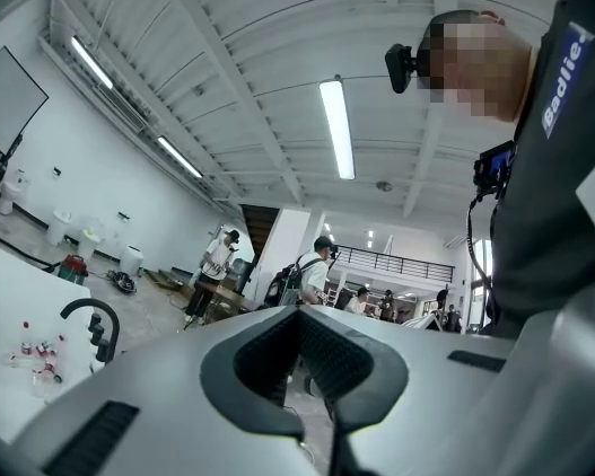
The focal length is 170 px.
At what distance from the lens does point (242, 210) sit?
4787 mm

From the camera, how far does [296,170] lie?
280.5cm

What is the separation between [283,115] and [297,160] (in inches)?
32.28

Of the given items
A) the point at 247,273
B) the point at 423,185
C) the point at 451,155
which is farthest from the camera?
the point at 247,273

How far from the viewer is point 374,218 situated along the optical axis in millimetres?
2844

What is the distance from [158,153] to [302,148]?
3771 millimetres

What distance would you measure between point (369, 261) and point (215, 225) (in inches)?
219.70

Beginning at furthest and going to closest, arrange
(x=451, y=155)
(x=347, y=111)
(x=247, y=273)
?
(x=247, y=273) → (x=451, y=155) → (x=347, y=111)

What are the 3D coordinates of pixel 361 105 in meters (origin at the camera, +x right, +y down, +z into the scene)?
(0.665, -1.349, 1.393)

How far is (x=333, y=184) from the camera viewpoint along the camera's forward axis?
9.257 ft

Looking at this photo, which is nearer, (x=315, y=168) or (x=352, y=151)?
(x=352, y=151)

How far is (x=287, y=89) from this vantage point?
1463 mm

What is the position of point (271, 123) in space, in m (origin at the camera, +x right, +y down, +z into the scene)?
(-0.351, -1.531, 1.984)

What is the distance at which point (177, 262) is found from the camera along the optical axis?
14.879ft

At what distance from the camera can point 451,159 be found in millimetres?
1492

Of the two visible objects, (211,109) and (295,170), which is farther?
(295,170)

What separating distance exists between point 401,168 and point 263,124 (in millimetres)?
1925

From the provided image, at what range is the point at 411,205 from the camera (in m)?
2.309

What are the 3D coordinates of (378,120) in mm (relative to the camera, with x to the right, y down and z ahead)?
(874, -1246, 1474)

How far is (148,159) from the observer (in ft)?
10.292

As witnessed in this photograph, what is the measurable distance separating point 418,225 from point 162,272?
6049 millimetres

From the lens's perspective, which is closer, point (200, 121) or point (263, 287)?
point (200, 121)

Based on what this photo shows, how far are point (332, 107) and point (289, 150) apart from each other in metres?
1.244
